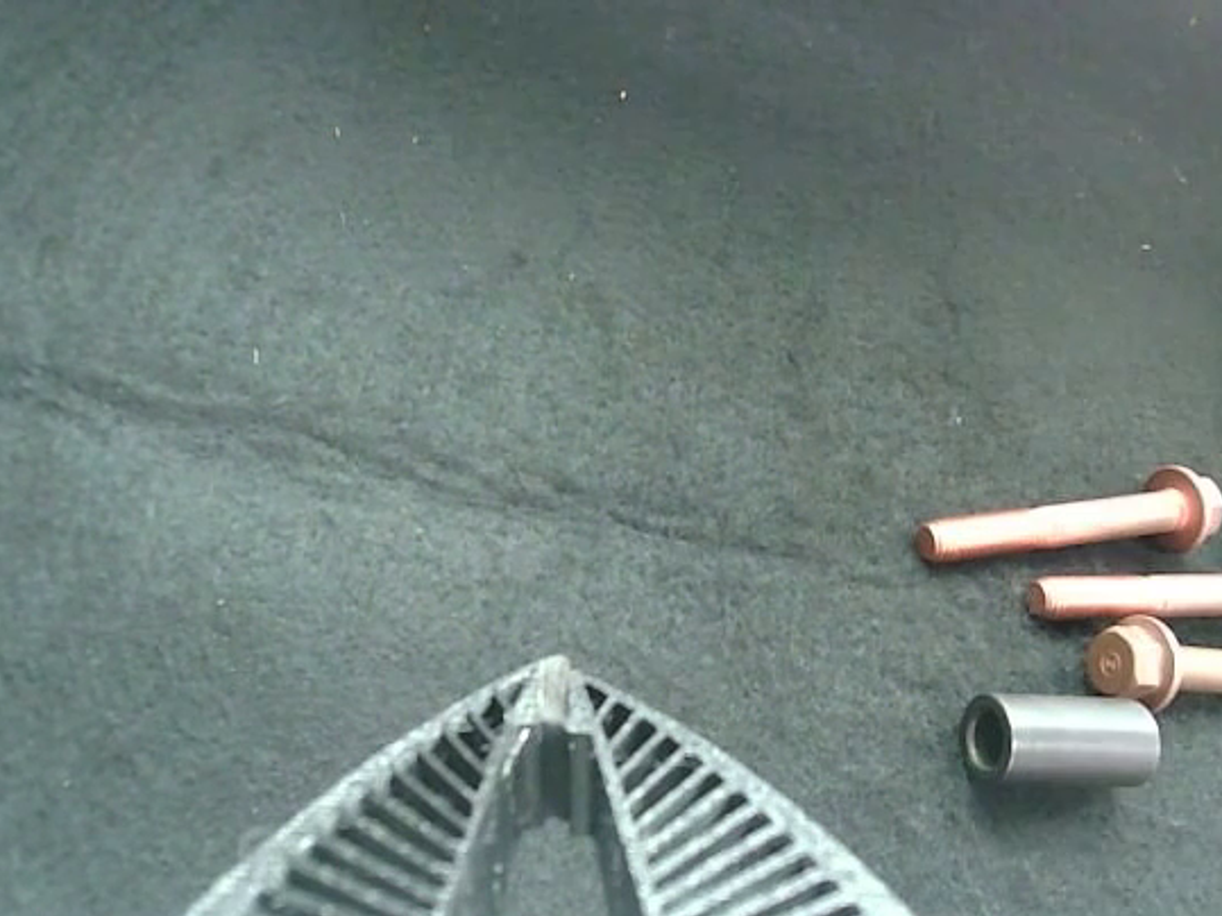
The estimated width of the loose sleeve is 1.6 centimeters.
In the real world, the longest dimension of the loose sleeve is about 3.6 centimeters.
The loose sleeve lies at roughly 19.0 centimeters from the camera.
